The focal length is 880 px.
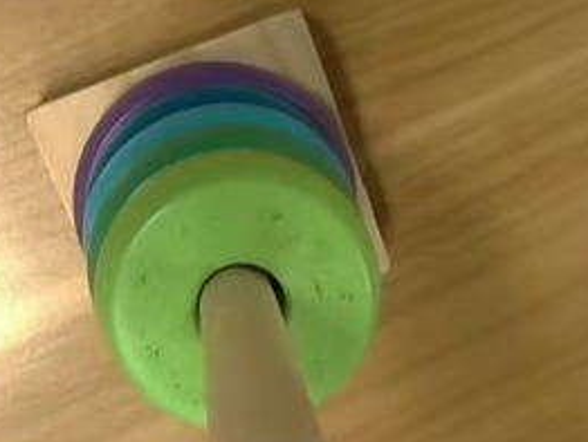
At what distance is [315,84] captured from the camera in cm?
25.2

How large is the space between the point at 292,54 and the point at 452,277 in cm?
9.5

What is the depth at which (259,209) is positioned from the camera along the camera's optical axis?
6.15 inches

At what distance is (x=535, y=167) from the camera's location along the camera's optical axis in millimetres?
288

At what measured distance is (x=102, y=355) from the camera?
0.930 feet

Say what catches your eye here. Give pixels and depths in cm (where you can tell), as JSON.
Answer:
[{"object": "light green ring", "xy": [147, 283]}, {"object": "peg", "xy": [252, 402], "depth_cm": 11.8}, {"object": "purple ring", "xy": [214, 79]}]

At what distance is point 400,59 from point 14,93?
11.8 cm

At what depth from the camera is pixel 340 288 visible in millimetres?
162

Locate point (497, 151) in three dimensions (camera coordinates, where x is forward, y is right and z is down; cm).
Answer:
(28.5, 6.5, -2.3)

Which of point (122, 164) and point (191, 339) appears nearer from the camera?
point (191, 339)

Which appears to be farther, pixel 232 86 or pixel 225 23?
pixel 225 23

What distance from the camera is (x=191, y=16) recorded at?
262 millimetres

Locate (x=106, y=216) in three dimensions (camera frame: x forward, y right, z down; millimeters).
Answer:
(180, -39, -1)

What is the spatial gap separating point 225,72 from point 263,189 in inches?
3.17

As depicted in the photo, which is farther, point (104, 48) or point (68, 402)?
point (68, 402)

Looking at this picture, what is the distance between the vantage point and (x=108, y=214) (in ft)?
0.59

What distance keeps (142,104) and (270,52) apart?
0.05 metres

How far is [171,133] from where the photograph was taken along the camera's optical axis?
188 millimetres
